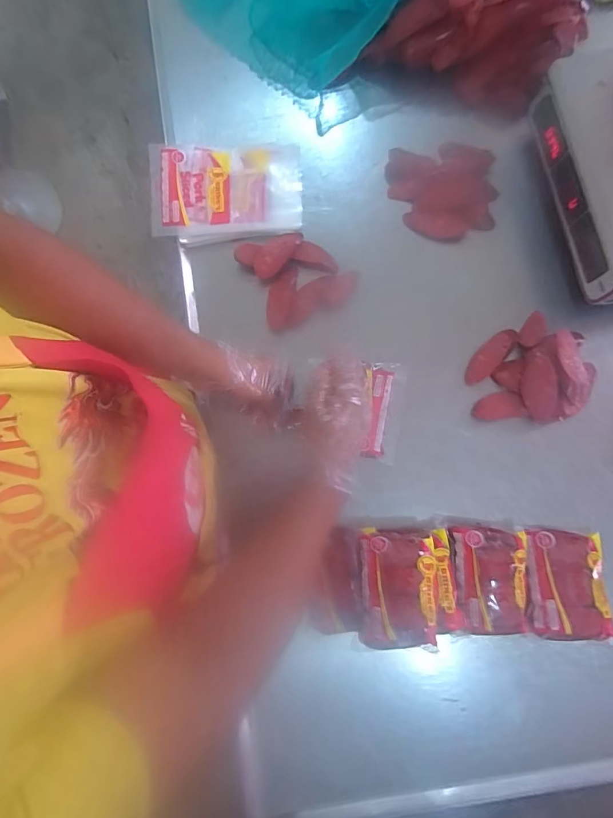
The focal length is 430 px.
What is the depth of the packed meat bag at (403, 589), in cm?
53.0
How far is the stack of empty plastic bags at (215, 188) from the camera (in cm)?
69.8
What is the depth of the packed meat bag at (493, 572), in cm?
57.3
